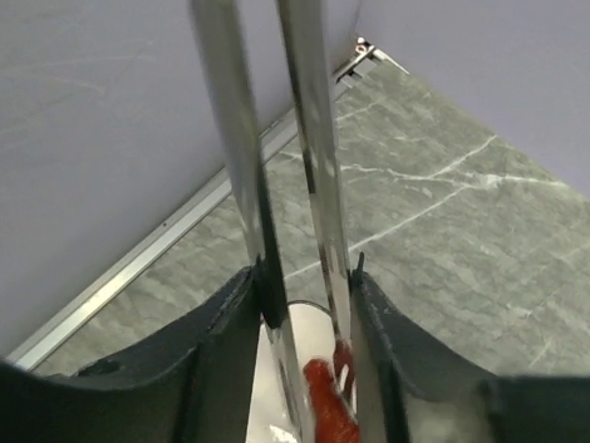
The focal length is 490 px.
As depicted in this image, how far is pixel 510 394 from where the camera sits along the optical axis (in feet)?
0.107

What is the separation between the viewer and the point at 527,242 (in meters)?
0.349

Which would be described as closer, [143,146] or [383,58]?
[143,146]

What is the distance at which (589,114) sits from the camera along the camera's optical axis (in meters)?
0.340

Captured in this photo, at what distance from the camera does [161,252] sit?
0.321 meters

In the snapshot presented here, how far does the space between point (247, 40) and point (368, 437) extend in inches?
10.30

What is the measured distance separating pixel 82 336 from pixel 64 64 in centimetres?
15.8

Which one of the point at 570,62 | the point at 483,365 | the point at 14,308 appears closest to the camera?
the point at 14,308

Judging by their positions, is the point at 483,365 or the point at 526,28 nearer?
the point at 483,365

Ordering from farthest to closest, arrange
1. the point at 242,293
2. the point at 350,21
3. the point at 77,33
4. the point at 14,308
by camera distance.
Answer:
the point at 350,21 > the point at 14,308 > the point at 77,33 > the point at 242,293

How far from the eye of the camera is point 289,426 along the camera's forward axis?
0.264 metres

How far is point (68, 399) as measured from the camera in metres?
0.044

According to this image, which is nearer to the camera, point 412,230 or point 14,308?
point 14,308

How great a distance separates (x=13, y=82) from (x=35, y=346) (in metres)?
0.165

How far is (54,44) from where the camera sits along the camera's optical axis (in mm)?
198

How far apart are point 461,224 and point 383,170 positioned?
0.069 metres

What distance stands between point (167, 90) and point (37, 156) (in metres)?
0.077

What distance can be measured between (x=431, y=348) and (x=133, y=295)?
0.827ft

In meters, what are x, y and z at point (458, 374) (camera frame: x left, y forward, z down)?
(-0.024, 0.072, 0.023)

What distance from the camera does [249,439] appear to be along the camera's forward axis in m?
0.258

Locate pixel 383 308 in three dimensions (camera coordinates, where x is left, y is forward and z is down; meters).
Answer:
(-0.019, 0.107, 0.019)

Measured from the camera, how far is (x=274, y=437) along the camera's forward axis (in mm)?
262

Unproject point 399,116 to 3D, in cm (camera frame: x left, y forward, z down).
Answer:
(-8.5, 39.1, -8.5)
